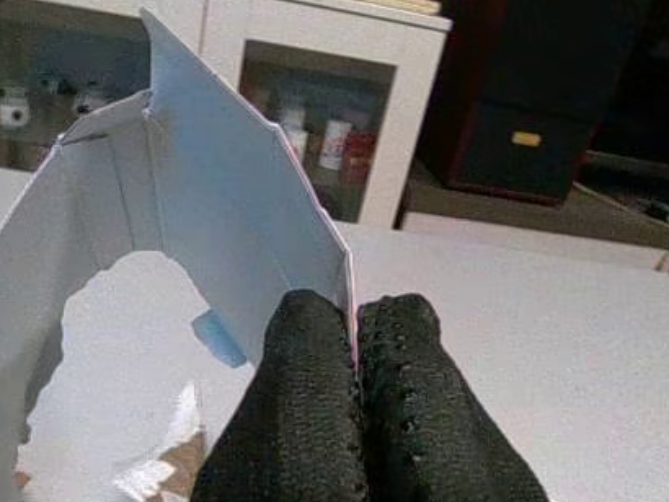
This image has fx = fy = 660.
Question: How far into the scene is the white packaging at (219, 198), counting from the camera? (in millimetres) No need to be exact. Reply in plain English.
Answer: Estimated at 138 millimetres.

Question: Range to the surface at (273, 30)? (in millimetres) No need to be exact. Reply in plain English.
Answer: Roughly 984 millimetres.

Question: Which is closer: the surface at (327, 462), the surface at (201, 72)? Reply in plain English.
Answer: The closer one is the surface at (327, 462).

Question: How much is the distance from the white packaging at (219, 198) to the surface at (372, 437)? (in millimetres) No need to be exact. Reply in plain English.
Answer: Approximately 78 millimetres.

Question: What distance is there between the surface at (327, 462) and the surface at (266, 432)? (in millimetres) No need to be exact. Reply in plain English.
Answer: My estimate is 7 millimetres.

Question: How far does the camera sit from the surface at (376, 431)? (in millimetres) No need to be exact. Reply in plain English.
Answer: It's roughly 72 millimetres from the lens.

